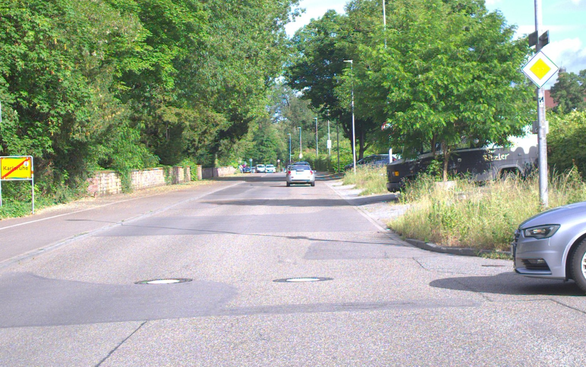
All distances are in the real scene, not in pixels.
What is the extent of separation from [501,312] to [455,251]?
8.92 m

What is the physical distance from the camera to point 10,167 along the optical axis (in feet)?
123

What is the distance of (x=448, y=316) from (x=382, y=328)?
97 cm

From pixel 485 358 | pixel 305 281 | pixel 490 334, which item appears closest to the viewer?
pixel 485 358

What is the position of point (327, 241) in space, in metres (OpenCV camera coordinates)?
(0.64, 1.07, 23.42)

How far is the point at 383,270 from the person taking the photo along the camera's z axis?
57.4ft

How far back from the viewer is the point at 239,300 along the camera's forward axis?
13.8 meters

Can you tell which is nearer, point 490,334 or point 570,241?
point 490,334

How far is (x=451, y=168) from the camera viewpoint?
40257 millimetres

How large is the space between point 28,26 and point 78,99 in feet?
10.5

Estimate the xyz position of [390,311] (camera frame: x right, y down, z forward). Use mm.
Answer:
(913, 1193, 11920)

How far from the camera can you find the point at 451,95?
38.7 m

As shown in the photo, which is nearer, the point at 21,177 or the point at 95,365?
the point at 95,365

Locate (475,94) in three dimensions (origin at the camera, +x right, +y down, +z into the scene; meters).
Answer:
(5.48, -2.65, 38.04)

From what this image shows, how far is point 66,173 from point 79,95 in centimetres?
973

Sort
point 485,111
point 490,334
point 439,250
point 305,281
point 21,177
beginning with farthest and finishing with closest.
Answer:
1. point 21,177
2. point 485,111
3. point 439,250
4. point 305,281
5. point 490,334

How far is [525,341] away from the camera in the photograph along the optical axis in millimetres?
9688

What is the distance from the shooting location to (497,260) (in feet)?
62.1

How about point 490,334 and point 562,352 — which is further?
point 490,334

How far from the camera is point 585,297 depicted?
1287 centimetres

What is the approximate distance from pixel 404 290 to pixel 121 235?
43.9 feet

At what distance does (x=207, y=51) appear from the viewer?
66093mm

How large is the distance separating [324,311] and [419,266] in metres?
6.21
